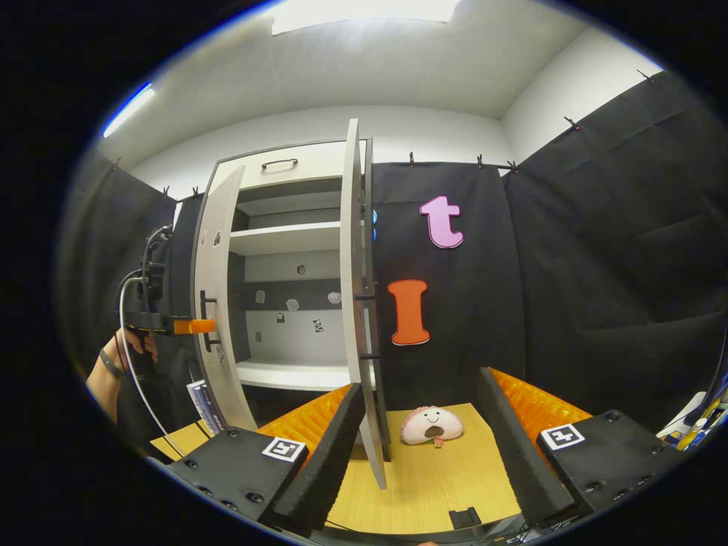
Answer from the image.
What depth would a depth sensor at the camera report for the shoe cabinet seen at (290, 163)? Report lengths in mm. 607 millimeters
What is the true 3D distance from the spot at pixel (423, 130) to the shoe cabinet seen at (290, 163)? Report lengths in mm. 1516 millimeters
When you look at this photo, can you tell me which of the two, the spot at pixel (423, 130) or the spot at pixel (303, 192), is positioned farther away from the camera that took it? the spot at pixel (423, 130)
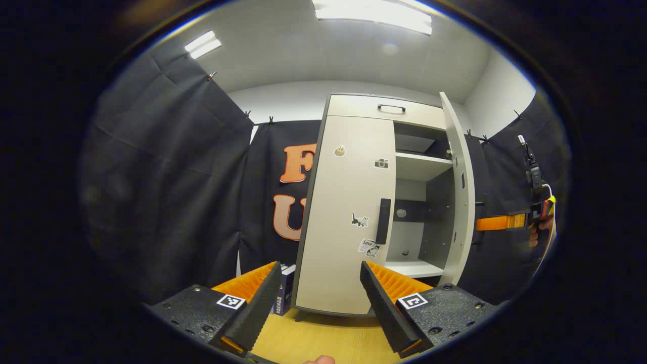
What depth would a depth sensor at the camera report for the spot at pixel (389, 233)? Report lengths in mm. 429 millimeters
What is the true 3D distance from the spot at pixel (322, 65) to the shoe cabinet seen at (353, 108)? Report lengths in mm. 1859 millimeters
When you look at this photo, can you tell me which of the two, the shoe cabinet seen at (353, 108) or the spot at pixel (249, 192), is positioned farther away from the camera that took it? the spot at pixel (249, 192)
